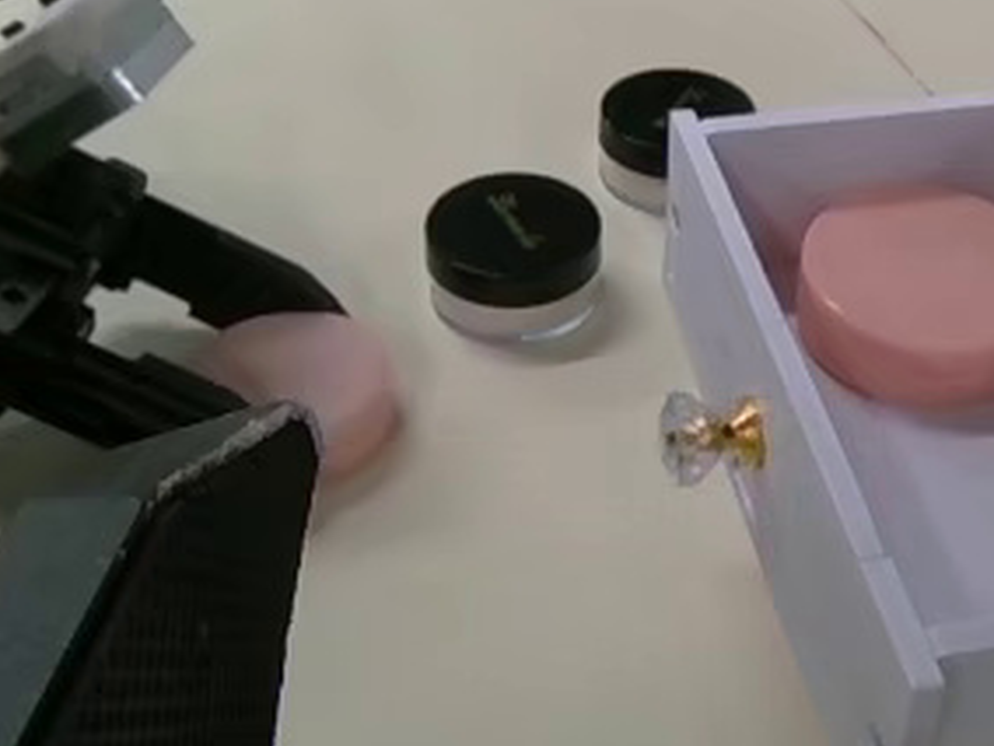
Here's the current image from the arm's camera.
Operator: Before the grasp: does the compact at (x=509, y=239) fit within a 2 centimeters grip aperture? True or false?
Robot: false
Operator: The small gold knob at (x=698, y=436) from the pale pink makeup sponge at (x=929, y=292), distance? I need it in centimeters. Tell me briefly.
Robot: Roughly 6.6 centimeters in a straight line.
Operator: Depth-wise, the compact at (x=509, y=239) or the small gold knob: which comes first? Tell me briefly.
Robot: The nearer one is the small gold knob.
